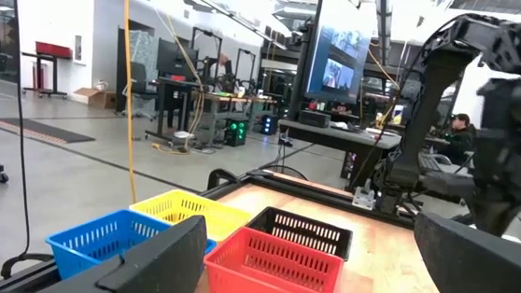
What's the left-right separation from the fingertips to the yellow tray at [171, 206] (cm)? left: 19.7 centimeters
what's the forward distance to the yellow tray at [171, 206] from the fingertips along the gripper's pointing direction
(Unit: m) 0.363 meters
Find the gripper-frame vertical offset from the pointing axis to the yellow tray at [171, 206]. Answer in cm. down: 17.6 centimeters
